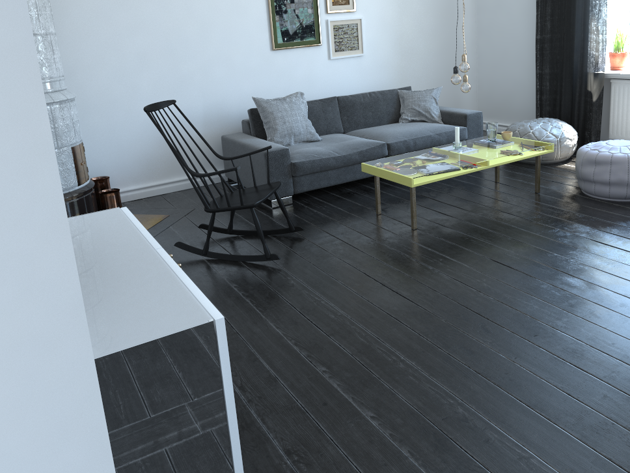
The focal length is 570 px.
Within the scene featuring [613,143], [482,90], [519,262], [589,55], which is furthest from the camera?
[482,90]

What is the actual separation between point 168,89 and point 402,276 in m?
3.01

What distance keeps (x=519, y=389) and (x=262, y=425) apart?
3.28ft

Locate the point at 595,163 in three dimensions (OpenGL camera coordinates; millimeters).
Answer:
(2097, 539, -4219)

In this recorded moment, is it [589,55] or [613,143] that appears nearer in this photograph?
[613,143]

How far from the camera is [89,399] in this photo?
620 mm

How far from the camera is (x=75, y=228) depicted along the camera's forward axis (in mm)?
9594

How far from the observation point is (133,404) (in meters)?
1.44

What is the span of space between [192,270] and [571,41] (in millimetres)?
4363

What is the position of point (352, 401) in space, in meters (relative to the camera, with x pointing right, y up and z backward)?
(0.15, -0.63, -2.33)

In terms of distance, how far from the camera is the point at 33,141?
1.71 ft

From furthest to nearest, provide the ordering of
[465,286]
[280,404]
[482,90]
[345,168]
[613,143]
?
[482,90], [345,168], [613,143], [465,286], [280,404]

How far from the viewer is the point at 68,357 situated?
1.96ft

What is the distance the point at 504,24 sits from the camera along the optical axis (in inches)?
248

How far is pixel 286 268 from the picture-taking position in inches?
140

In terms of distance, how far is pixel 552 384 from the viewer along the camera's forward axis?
2324mm

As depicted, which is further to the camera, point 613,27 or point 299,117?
point 613,27

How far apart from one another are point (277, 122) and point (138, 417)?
12.6ft

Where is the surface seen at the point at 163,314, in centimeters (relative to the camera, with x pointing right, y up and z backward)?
(-224, -113, -868)

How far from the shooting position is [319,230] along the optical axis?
4.12 metres

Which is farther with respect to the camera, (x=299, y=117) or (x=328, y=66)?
(x=328, y=66)

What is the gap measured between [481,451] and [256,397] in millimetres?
884

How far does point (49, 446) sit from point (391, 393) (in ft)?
6.16
